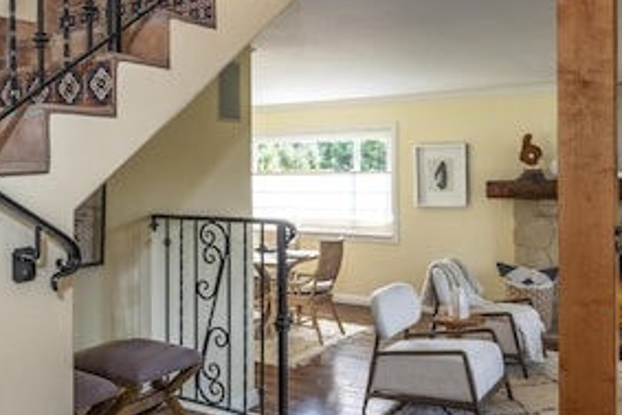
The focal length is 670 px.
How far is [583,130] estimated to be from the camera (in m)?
2.37

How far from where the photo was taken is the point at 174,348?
9.81 feet

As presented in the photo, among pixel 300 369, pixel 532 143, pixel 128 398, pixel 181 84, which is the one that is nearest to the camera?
pixel 181 84

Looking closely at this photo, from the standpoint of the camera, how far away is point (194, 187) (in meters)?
4.21

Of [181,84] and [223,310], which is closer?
[181,84]

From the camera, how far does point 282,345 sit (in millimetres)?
3077

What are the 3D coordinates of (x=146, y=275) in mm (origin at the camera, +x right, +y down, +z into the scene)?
(-995, 401, 3932)

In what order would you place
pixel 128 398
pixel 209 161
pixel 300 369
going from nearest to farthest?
pixel 128 398 → pixel 209 161 → pixel 300 369

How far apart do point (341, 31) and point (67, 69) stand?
8.01 ft

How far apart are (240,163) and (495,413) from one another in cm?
239

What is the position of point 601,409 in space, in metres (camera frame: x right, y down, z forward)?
(0.96, 0.67, 2.39)

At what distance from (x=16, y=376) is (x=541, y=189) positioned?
583 cm

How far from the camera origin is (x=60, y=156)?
6.01 ft

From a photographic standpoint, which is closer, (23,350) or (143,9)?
(23,350)

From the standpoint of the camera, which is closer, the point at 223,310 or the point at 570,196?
the point at 570,196

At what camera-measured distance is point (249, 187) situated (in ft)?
15.4

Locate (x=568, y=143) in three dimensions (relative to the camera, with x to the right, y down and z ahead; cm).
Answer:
(88, -23, 240)

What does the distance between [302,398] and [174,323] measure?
1.19m

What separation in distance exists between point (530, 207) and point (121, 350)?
5.13 m

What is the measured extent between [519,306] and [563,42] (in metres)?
3.86

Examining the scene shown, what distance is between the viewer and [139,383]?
8.87ft

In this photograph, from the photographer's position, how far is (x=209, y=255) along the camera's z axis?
14.2 ft

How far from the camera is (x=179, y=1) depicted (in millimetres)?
2501
